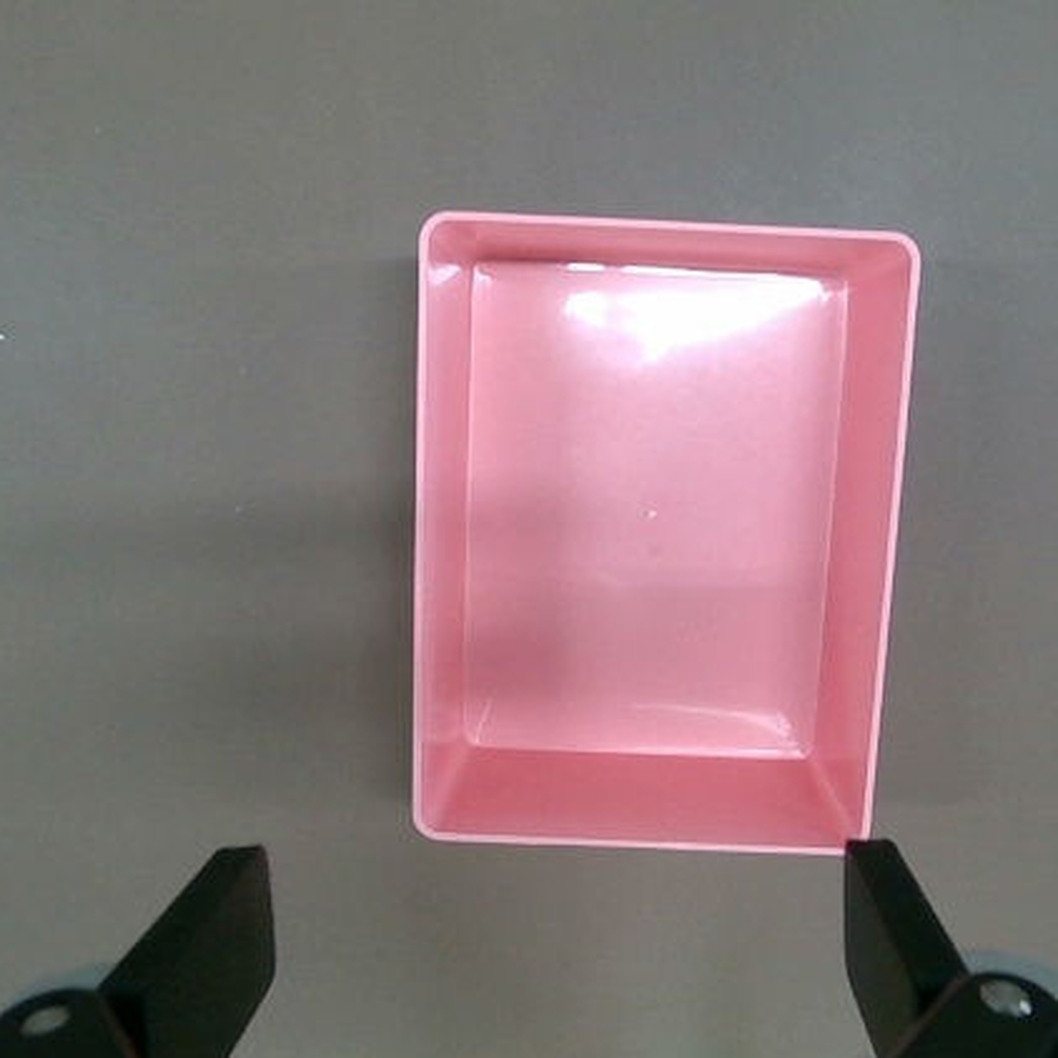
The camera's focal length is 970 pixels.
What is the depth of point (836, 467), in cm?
57.8
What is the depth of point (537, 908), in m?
0.62
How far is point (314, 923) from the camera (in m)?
0.62
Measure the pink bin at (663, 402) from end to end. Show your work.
True size ≈ 32.2 cm
Opposite edges: (648, 843), (669, 225)
Size in the image = √((669 - 648)² + (843 - 225)²) = 618 px
